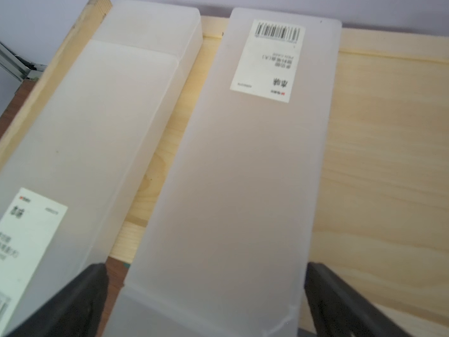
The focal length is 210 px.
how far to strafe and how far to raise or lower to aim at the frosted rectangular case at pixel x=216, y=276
0.8 cm right, 0.3 cm up
